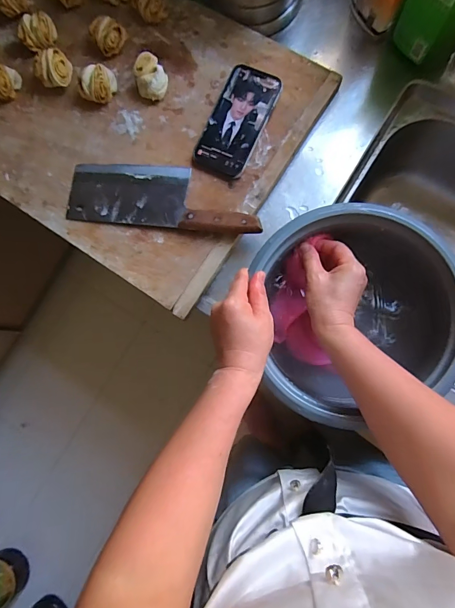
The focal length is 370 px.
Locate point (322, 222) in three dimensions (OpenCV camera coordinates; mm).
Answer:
(116, -99, 446)

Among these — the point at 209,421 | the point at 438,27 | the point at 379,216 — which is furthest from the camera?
the point at 438,27

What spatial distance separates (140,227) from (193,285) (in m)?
0.122

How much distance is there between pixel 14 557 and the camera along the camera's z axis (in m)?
1.244

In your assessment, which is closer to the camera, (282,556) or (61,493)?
(282,556)

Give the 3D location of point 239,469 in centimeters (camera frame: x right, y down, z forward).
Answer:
(2.1, 29.5, 65.2)

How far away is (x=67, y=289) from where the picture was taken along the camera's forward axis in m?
1.342

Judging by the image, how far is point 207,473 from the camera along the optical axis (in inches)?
12.76

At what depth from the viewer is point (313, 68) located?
564mm

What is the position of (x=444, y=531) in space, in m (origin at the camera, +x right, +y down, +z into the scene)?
(0.172, 0.181, 0.291)

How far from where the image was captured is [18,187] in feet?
1.912

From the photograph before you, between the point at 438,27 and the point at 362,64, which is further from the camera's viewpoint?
the point at 362,64

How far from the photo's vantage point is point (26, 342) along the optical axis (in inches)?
54.89

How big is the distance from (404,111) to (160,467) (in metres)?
0.626

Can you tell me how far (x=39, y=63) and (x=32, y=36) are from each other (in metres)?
0.059

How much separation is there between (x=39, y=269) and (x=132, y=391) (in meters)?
0.540

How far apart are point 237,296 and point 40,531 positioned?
4.928 feet

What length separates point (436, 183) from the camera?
723 mm

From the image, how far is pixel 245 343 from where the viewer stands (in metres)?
0.389

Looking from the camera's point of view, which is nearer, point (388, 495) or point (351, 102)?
point (388, 495)

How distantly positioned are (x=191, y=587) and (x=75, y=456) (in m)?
1.284

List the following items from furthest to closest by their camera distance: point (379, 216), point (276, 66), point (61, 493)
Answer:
point (61, 493) → point (276, 66) → point (379, 216)

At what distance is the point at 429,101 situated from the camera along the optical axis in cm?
57.5
